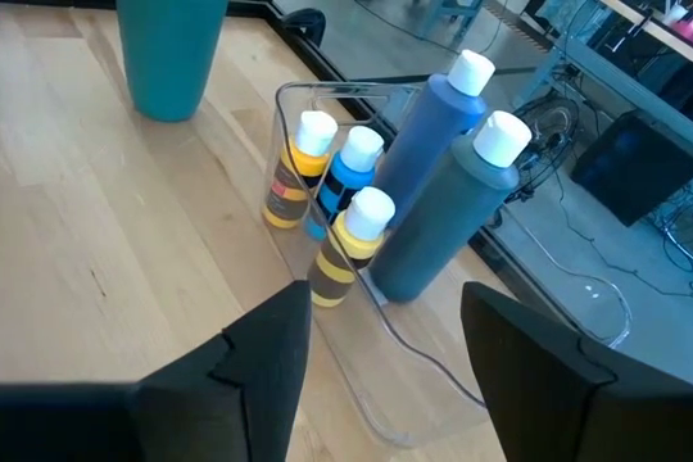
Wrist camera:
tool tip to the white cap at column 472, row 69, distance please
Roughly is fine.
around 24 cm

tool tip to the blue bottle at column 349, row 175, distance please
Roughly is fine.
around 20 cm

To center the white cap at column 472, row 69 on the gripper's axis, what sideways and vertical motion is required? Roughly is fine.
right by 7 cm, then up by 6 cm

